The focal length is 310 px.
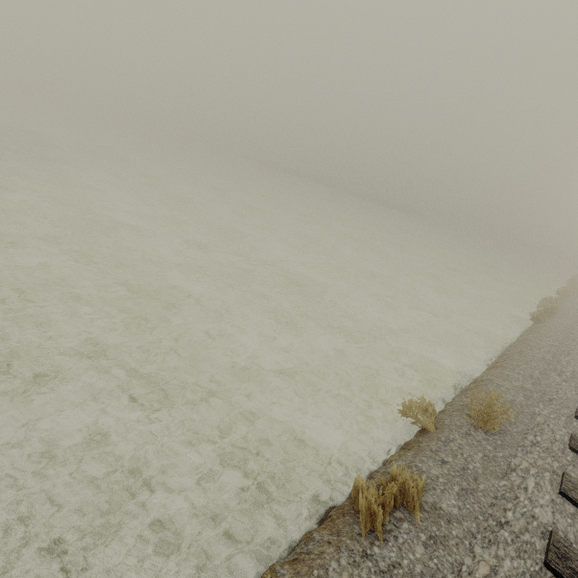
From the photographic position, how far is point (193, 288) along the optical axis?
922cm

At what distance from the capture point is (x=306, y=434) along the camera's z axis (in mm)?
5579

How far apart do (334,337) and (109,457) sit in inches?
243

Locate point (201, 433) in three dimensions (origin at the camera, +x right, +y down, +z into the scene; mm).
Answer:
(-1418, 2324, 4979)

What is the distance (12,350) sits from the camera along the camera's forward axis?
17.5 feet

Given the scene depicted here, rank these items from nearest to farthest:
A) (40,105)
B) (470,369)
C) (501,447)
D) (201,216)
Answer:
(501,447), (470,369), (201,216), (40,105)

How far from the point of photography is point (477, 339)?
12.1 m

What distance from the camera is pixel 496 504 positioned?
13.0 feet

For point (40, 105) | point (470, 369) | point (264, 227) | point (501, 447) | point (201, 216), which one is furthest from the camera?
point (40, 105)

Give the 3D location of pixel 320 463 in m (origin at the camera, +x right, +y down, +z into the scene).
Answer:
(0.51, 2.87, 5.13)

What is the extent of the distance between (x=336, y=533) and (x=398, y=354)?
6563 mm

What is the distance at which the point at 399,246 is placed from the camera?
84.7 ft

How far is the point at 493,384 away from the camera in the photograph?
273 inches

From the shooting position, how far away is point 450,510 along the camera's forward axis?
3.72m

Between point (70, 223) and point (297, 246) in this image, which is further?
point (297, 246)

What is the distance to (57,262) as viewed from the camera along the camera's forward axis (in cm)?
826

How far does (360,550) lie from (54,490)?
3.60 meters

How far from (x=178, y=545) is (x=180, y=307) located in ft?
17.6

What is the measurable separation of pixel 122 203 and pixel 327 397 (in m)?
13.2

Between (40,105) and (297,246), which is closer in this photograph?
(297,246)

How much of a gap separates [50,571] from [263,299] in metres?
7.44

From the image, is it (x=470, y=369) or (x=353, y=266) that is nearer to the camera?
(x=470, y=369)
